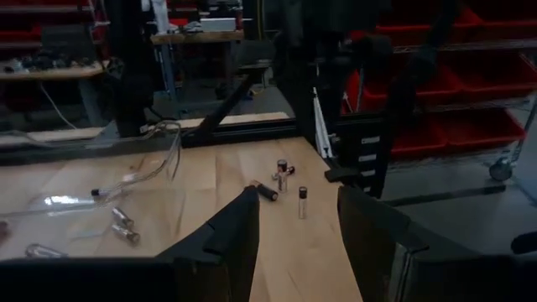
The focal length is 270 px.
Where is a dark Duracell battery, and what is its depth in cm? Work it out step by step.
Position in the image: (265, 191)
Edges: (251, 183), (277, 198)
Apparent span = √((277 - 251)² + (198 - 183)²) = 30 px
True span ≈ 4.7 cm
Distance = focal length · true span / apparent span = 270 · 4.7 / 30 = 42.3 cm
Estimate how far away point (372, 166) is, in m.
0.652
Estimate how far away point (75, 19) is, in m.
2.912
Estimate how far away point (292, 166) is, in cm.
47.1
